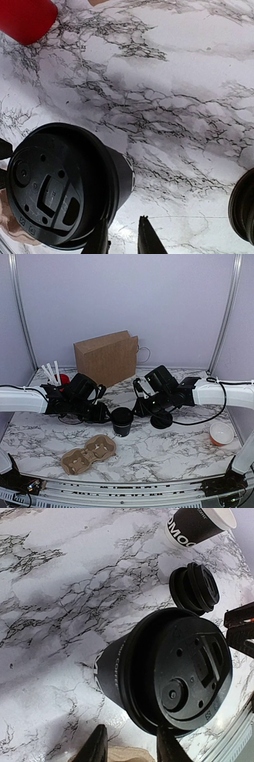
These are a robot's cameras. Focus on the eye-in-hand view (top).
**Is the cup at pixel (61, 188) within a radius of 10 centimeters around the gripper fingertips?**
yes

